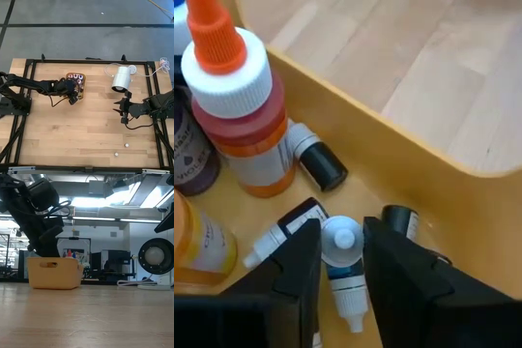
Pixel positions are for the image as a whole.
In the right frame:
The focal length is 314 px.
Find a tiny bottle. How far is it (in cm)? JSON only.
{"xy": [343, 261], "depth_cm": 11.0}
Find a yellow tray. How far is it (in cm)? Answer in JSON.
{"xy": [494, 209], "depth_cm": 13.7}
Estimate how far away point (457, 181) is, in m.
0.14
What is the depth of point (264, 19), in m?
0.24
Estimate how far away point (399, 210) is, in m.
0.16
